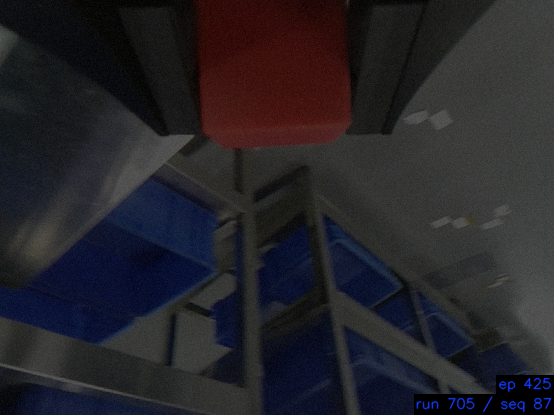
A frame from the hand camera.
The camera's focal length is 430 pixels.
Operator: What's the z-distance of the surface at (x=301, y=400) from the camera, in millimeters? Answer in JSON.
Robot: {"value_mm": 1150}
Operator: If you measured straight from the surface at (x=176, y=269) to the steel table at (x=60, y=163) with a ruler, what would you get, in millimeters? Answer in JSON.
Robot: {"value_mm": 769}
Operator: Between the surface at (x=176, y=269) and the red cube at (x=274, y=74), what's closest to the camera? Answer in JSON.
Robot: {"value": "red cube at (x=274, y=74)"}
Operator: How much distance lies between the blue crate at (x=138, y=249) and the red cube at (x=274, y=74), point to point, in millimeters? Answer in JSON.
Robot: {"value_mm": 1102}
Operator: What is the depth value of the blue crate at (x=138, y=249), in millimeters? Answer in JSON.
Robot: {"value_mm": 1131}
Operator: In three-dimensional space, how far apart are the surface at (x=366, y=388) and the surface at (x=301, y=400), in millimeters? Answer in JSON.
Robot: {"value_mm": 396}
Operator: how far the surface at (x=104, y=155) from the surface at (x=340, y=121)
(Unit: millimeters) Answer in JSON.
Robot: {"value_mm": 340}
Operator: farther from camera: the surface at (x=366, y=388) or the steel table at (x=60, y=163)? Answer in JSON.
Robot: {"value": "surface at (x=366, y=388)"}
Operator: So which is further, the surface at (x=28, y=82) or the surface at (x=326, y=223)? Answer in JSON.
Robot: {"value": "surface at (x=326, y=223)"}
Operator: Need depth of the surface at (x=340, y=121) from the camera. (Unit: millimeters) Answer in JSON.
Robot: {"value_mm": 96}
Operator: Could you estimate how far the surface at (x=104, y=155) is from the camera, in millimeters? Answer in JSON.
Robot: {"value_mm": 389}
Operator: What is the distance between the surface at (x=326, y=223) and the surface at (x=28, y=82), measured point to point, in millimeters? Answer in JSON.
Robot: {"value_mm": 1180}
